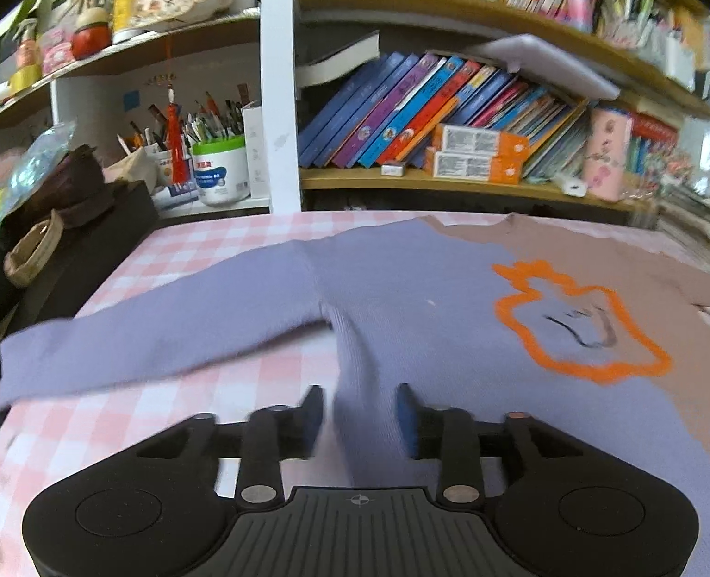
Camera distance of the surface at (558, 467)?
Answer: Approx. 58 mm.
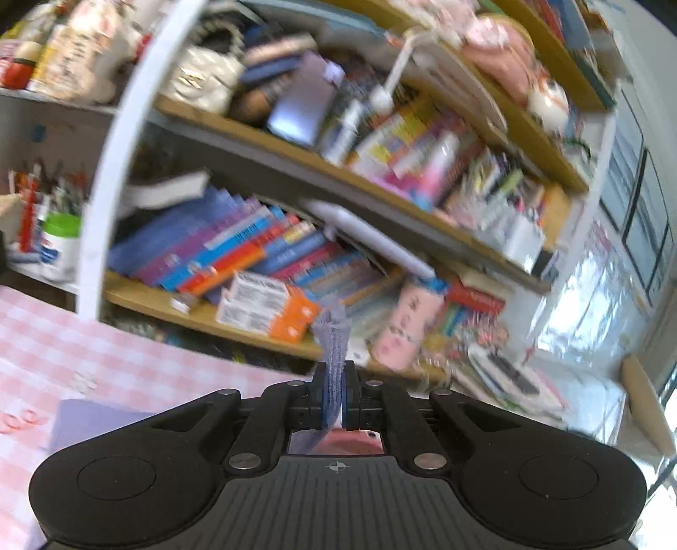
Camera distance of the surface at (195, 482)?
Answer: Approx. 49 mm.
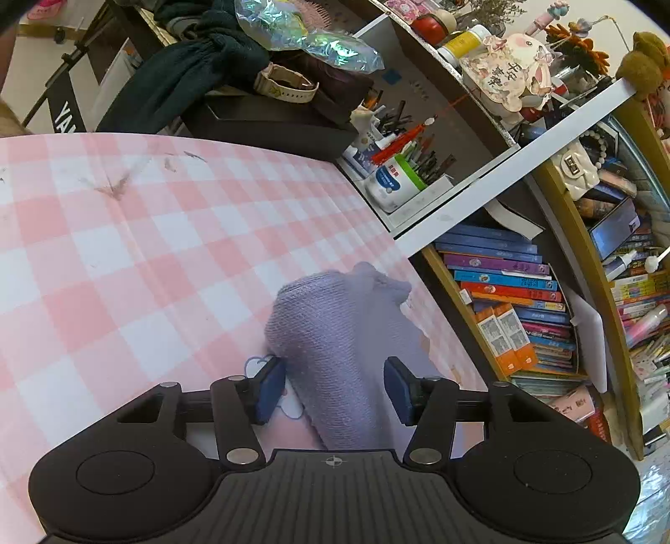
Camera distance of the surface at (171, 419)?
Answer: Approx. 71 mm.
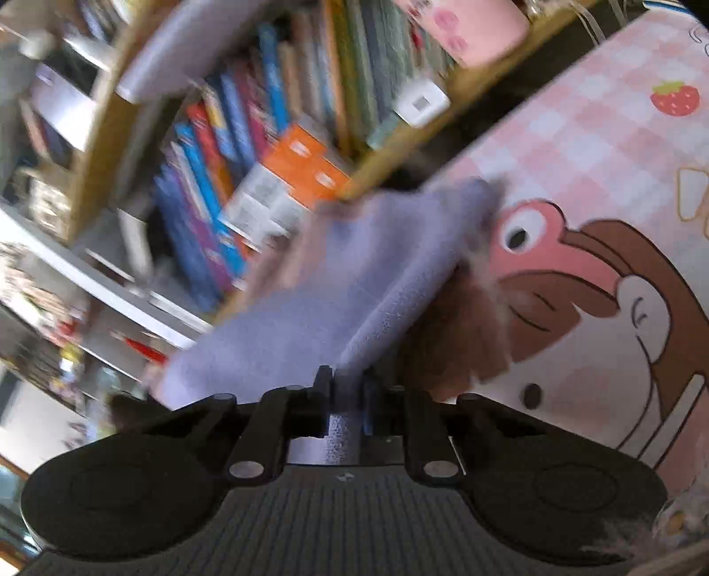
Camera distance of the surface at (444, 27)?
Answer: Approx. 201 mm.
